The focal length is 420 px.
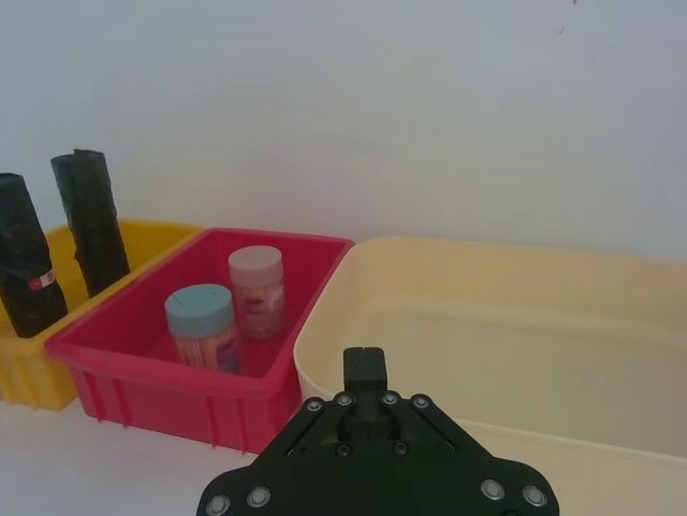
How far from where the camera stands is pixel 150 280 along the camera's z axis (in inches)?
15.49

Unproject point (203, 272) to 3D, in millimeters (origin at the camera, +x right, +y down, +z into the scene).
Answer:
(-159, 16, 472)

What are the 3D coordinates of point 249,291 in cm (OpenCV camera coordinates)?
(-8.6, 3.0, 38.0)

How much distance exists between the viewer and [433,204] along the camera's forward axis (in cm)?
49.0

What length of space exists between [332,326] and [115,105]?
0.40 meters

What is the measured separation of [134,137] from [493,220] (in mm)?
453

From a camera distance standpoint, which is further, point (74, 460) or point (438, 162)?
point (438, 162)

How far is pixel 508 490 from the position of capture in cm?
9.7

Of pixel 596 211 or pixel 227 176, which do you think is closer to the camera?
pixel 596 211

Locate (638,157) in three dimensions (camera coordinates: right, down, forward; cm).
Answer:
(29.5, -10.1, 42.0)

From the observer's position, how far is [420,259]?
1.480ft

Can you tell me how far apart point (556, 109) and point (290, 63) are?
0.922 ft

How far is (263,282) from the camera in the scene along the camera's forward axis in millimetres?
378

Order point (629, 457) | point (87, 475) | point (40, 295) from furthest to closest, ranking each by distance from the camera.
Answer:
point (40, 295), point (87, 475), point (629, 457)

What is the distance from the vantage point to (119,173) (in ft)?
1.82

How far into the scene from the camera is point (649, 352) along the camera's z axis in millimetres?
398

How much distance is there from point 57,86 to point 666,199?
71.5cm

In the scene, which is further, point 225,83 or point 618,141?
point 225,83

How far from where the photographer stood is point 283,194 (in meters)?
0.52

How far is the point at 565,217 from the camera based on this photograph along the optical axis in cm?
46.3

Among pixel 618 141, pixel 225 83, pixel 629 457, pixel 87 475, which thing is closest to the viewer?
pixel 629 457

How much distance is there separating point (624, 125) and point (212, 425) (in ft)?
1.50

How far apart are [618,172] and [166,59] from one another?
20.06 inches
